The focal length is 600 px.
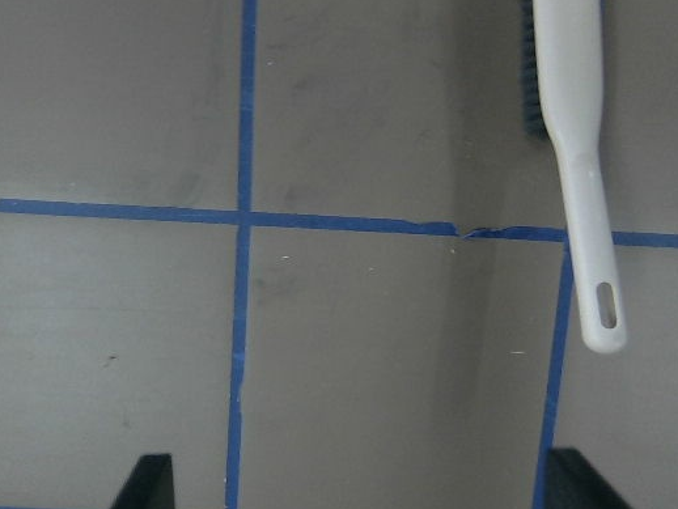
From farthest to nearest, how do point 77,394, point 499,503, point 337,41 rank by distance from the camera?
point 499,503 > point 77,394 > point 337,41

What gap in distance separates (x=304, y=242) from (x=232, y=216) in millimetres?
55

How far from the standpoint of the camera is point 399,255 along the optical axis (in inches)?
17.43

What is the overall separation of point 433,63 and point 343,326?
199 millimetres

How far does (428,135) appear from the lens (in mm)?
429

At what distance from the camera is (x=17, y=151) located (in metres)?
0.415

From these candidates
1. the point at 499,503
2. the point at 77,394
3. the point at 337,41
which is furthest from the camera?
the point at 499,503

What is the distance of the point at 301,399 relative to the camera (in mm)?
458

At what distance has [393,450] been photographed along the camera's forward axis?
46.9 centimetres

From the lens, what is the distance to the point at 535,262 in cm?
44.9

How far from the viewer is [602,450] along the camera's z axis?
0.477 meters

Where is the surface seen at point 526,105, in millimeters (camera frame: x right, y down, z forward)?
(132, -105, 428)

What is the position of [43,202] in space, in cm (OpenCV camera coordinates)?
(-21.0, -3.7, 42.2)

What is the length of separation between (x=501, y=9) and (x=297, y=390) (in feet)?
1.013

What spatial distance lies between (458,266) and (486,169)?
0.238ft

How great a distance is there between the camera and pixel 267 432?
461mm

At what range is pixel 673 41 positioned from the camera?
0.425 m

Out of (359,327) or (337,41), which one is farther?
(359,327)

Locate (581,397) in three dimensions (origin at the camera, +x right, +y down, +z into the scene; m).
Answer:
(0.184, 0.108, 0.469)

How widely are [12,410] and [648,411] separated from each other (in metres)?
0.483

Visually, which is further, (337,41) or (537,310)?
(537,310)

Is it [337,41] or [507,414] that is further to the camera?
[507,414]

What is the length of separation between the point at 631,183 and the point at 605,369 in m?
0.140
